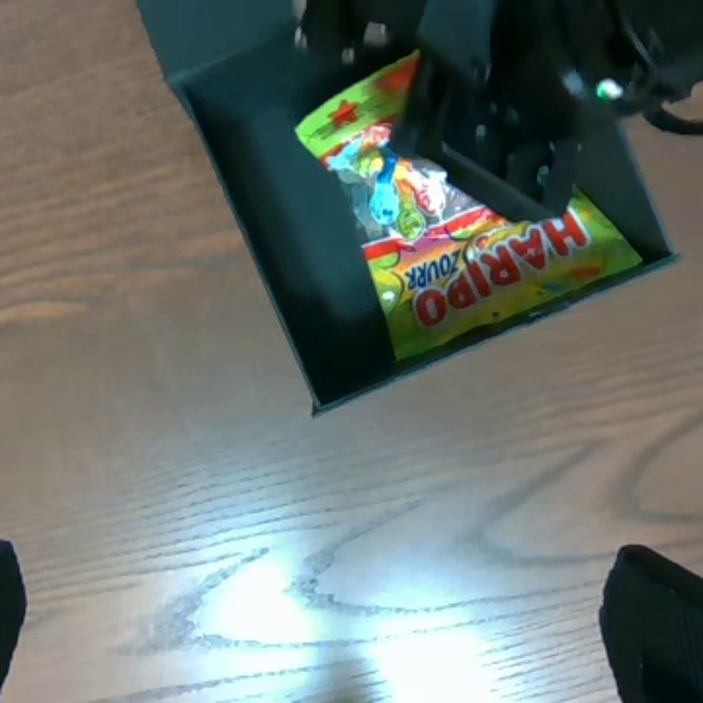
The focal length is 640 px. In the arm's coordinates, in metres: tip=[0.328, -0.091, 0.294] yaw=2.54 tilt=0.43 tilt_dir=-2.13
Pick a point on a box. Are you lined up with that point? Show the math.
Box: at (248, 84)
Going straight down, the gripper lands at: (313, 393)
Offset right in the picture: about -0.038 m
Offset up in the picture: about 0.172 m
Picture right, in the arm's axes = (cos(yaw), sin(yaw)) = (cos(2.54), sin(2.54)) = (-0.824, 0.566)
Picture up, in the arm's axes = (-sin(yaw), cos(yaw)) = (-0.566, -0.824)
Move = offset right * picture right + offset up * picture up = -0.038 * (-0.824, 0.566) + 0.172 * (-0.566, -0.824) = (-0.066, -0.163) m
Goal = tip + move = (0.328, -0.091) + (-0.066, -0.163) = (0.262, -0.254) m
Length of the move = sqrt((-0.066)^2 + (-0.163)^2) = 0.176 m
Lined up (within 0.02 m)? 0.176 >= 0.02, so no
